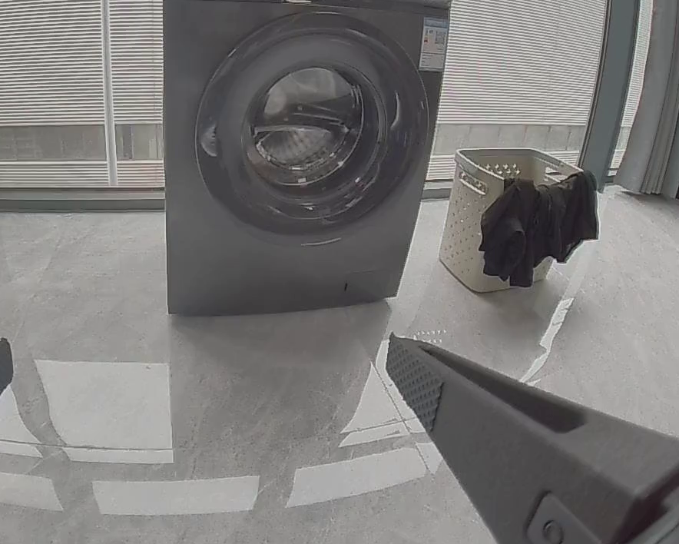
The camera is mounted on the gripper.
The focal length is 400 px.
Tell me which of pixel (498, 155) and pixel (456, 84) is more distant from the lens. pixel (456, 84)
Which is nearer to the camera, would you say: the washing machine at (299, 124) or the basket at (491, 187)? the washing machine
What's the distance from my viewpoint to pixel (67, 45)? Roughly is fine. 92 centimetres
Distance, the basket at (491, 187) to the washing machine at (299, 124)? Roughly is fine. 55 centimetres
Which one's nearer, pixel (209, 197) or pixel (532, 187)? pixel (209, 197)
